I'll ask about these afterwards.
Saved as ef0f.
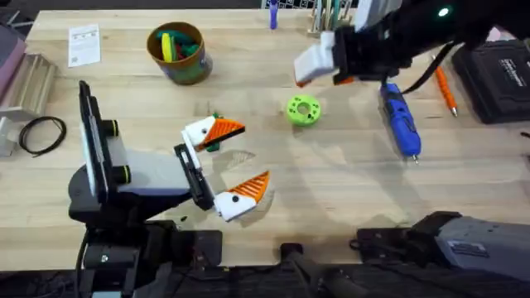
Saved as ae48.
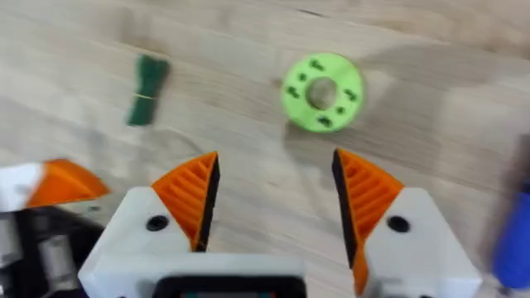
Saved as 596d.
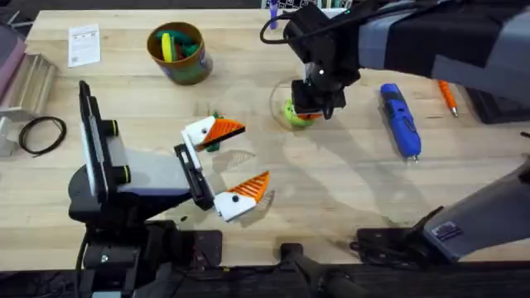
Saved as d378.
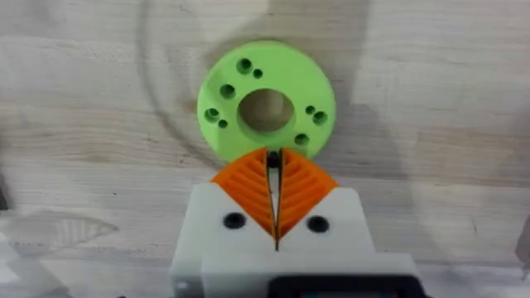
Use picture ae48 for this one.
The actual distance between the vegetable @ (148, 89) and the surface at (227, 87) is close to 10.7 cm.
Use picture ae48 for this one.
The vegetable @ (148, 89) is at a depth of 40.1 cm.
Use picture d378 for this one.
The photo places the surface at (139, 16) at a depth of 18.7 cm.
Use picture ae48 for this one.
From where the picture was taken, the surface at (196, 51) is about 39.0 cm away.
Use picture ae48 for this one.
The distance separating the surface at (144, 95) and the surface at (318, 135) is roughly 23.3 cm.
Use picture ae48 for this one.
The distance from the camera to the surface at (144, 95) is 40.0 cm.
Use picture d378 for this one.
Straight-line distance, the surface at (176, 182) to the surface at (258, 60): 11.8 cm.
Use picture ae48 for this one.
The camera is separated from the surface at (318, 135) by 36.5 cm.
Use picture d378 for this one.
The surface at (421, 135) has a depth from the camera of 22.1 cm.
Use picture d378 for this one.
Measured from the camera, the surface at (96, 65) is 20.1 cm away.
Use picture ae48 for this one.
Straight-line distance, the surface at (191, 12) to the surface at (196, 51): 4.8 cm.
